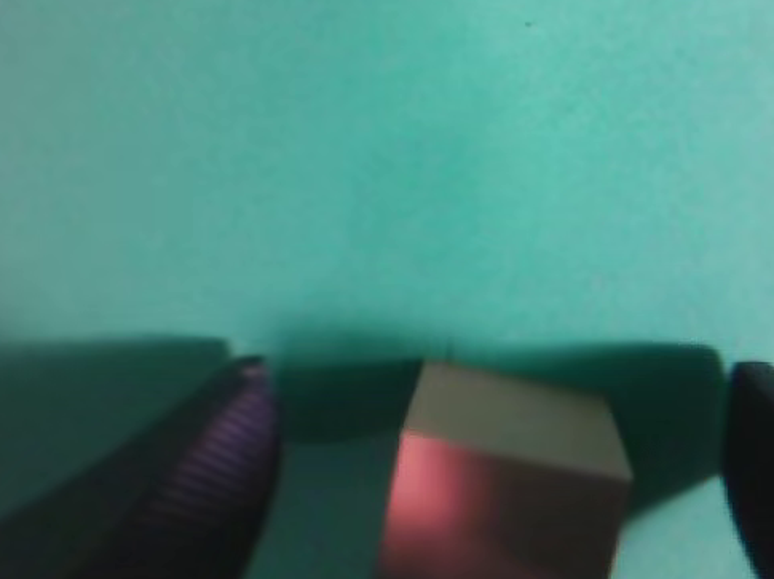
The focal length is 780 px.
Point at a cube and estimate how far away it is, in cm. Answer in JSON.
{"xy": [511, 476], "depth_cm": 9.8}
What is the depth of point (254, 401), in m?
0.108
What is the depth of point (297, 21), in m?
0.125
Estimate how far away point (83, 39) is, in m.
0.127
